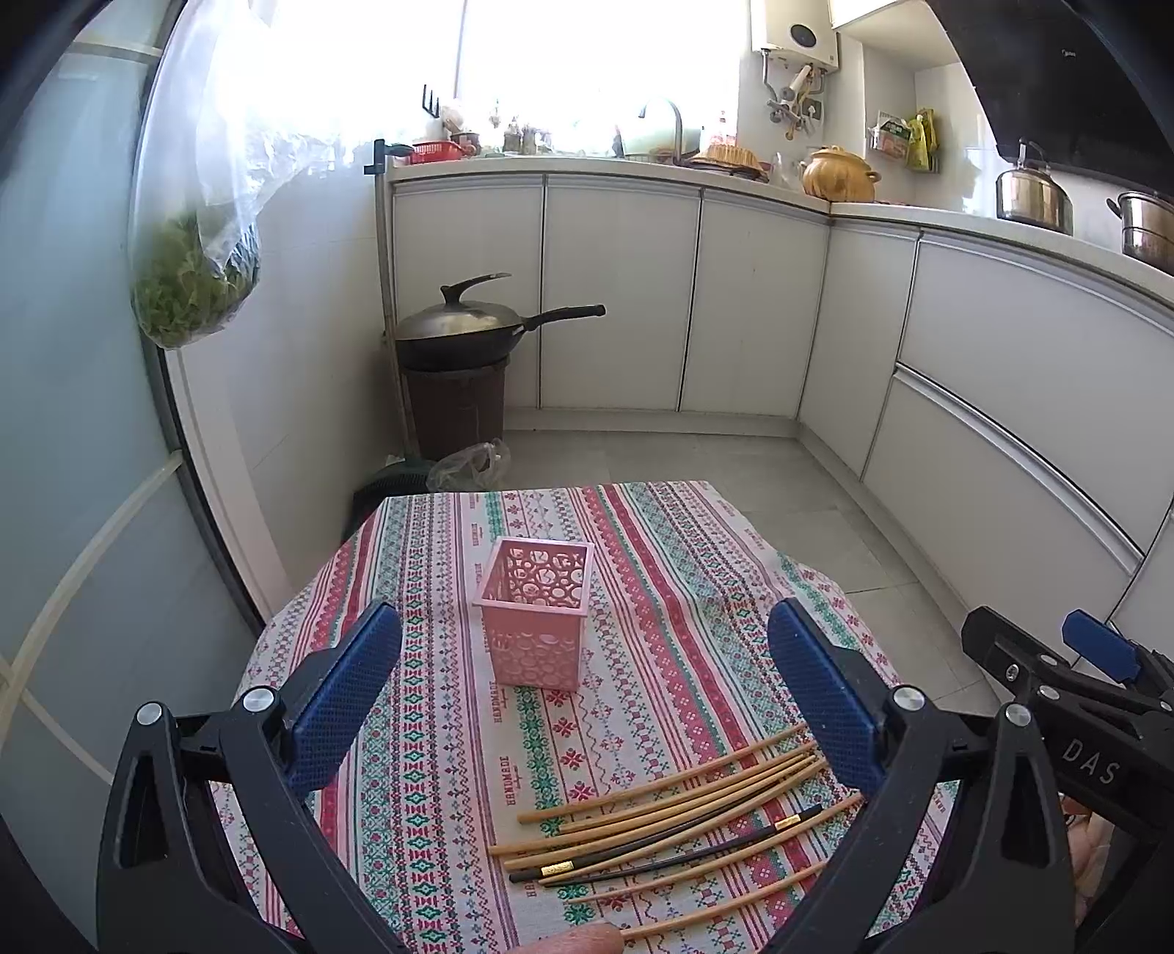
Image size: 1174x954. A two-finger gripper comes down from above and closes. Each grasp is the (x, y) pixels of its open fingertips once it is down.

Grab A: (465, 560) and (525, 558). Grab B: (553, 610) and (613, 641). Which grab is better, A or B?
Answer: B

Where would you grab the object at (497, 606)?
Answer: [[476, 610], [596, 618]]

